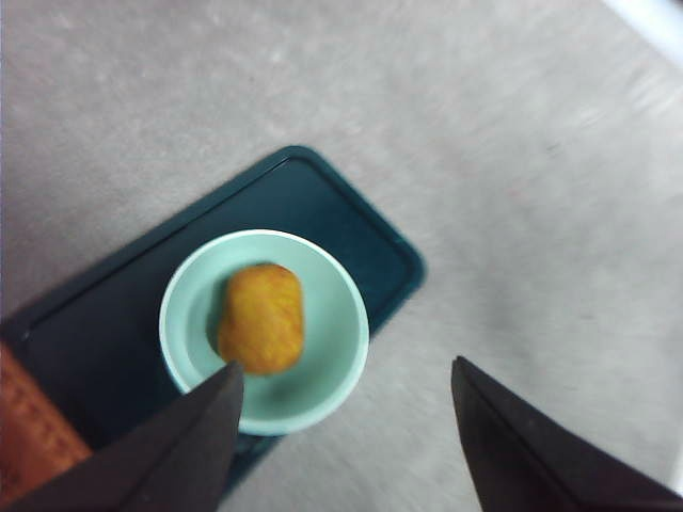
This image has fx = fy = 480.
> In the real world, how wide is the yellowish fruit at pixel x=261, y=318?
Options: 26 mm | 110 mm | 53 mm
53 mm
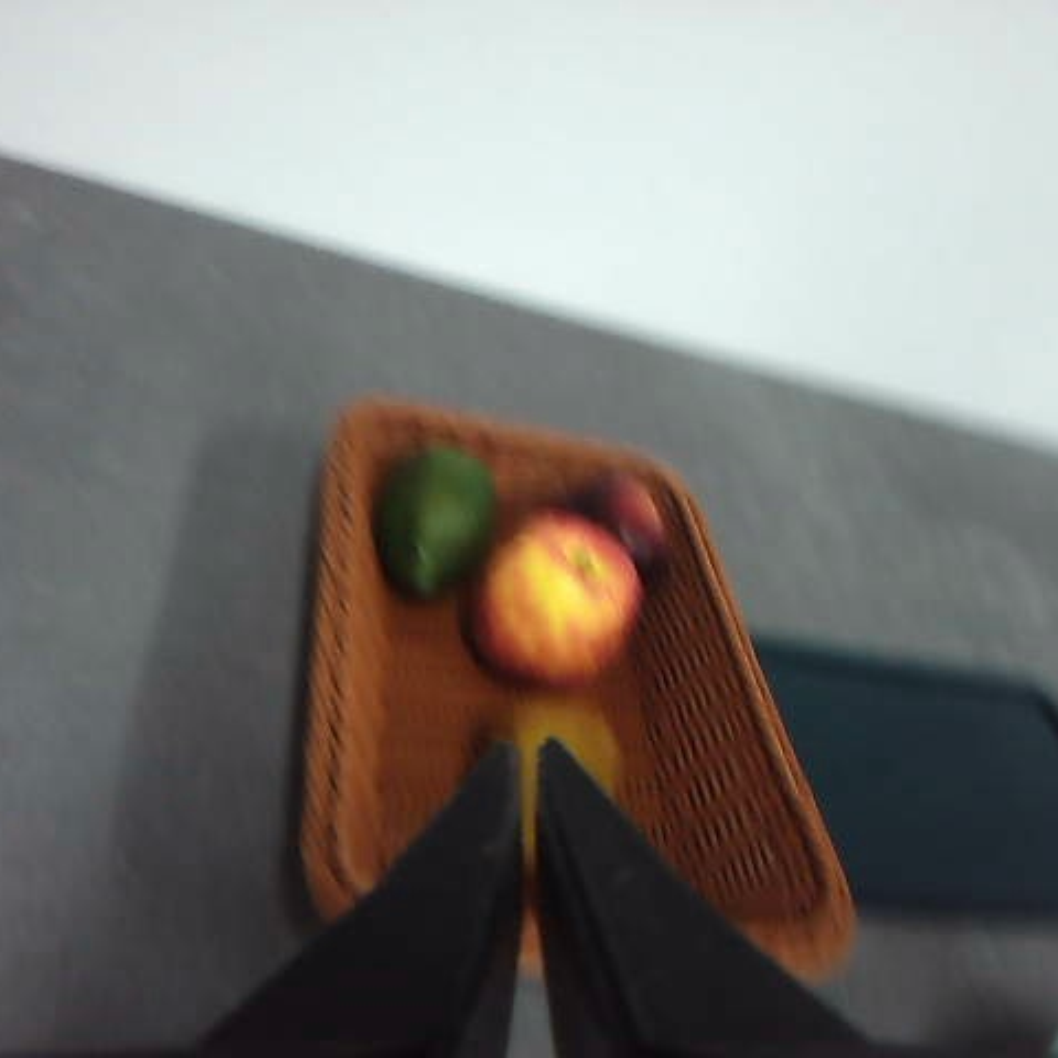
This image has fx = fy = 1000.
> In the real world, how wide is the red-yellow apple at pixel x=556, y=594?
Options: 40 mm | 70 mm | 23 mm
70 mm
